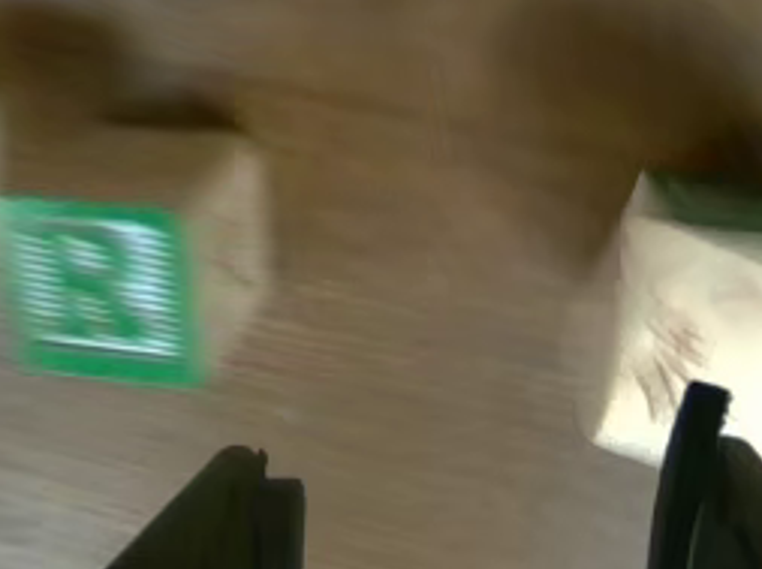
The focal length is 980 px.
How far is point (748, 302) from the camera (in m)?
0.136
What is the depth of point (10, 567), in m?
0.214
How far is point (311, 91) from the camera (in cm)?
15.8
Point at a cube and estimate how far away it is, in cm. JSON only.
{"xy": [131, 212], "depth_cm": 13.7}
